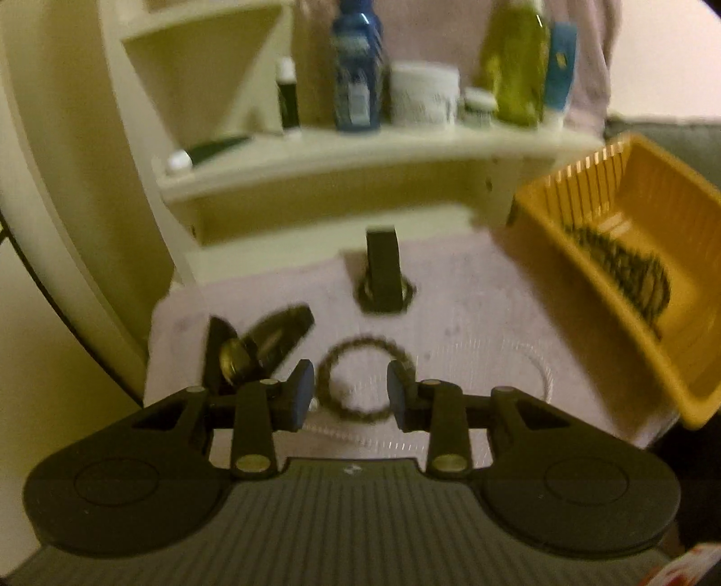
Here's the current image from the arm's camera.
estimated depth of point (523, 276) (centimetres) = 27
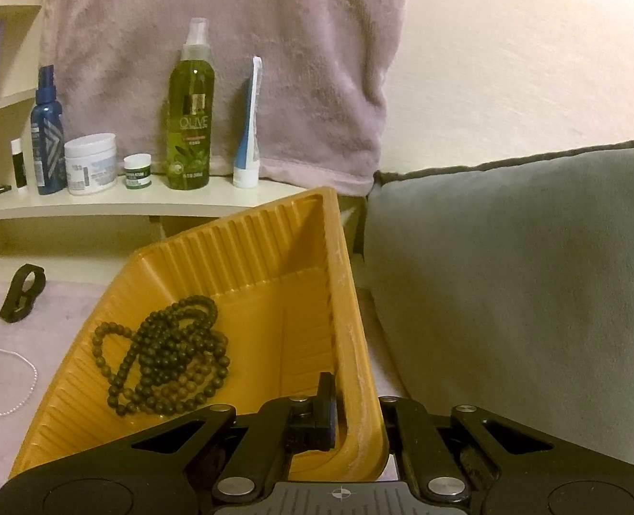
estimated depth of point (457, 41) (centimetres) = 36
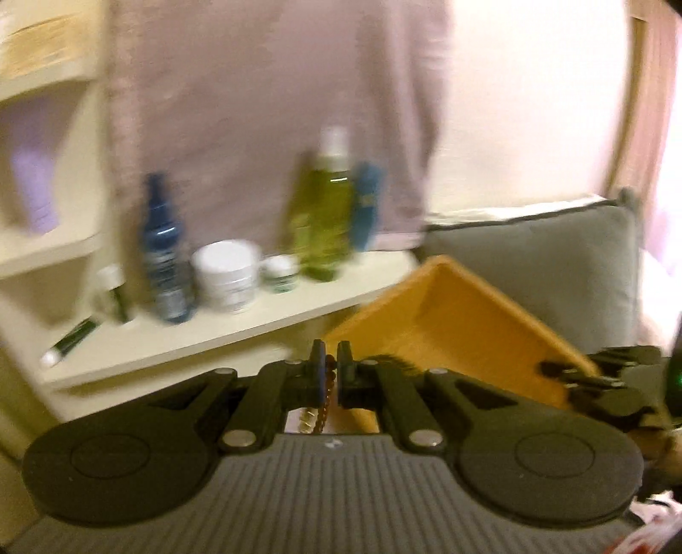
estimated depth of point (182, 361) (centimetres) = 37
